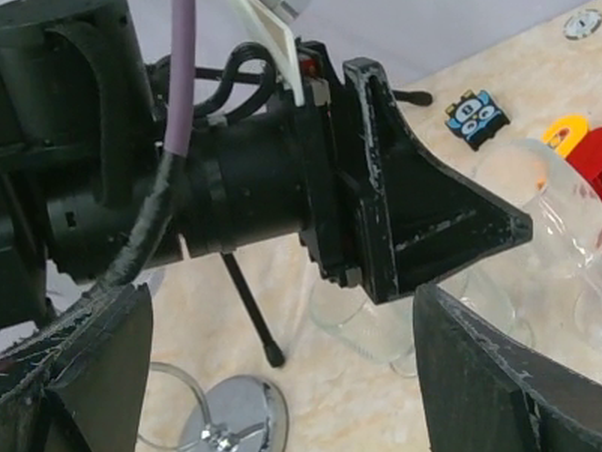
Less than 310mm from the camera: is that where the spot at pixel (532, 271) is? -> No.
how far away is the spot at pixel (207, 380) from the camera in this shot
Answer in millimetres. Just the number. -> 775
Tell me how far it is between the spot at pixel (0, 265) and the spot at pixel (311, 334). Answer in millimetres. Just the number. -> 485
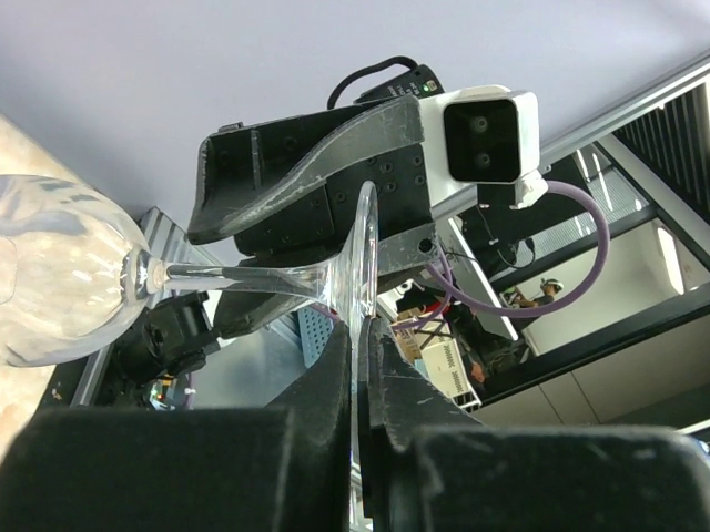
Less than 8000mm from the camera: is that where the spot at pixel (685, 411) is? -> Yes.
how far away is the spot at pixel (134, 359) from the camera in this shot
Answer in millimetres. Just the number. -> 591
Tell me how far it is between the spot at pixel (72, 102) and the spot at pixel (134, 359). Answer in millimetres. Just the number. -> 402
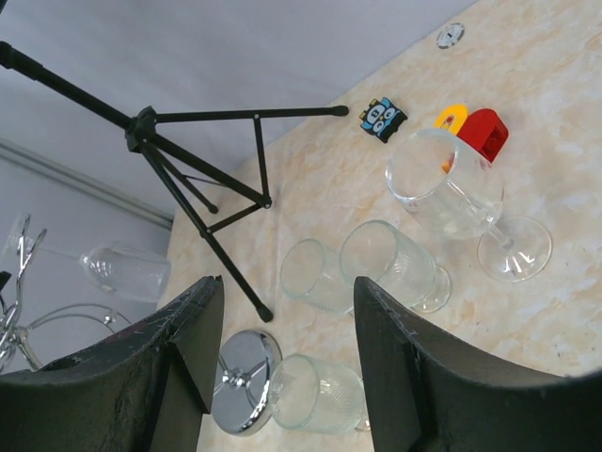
Less than 300mm from the camera: is that where the spot at pixel (68, 52) is? -> No.
how far away is the spot at pixel (479, 357) from the camera in this shot
Answer in millimetres. Just the number. -> 79
Tell me how far it is between the spot at pixel (487, 31) and the spot at pixel (68, 52). Answer in millimetres. Just the number. -> 637
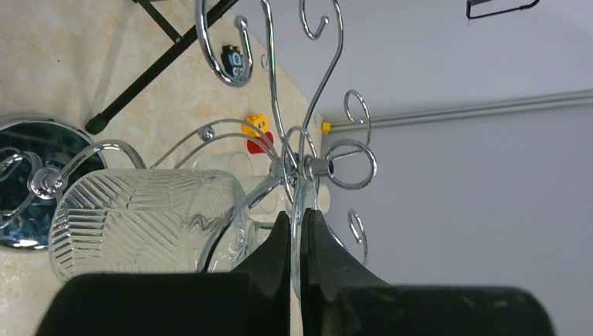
Less than 800mm from the camera: is that where the spot at pixel (144, 149) is? -> Yes.
how far away is the spot at pixel (5, 115) from the camera in this shot
Answer in millimetres. Just the number. -> 342
Tell me how far it is between the spot at pixel (123, 80) and the spot at pixel (144, 149). Answer in millimetres. Just the number. -> 99
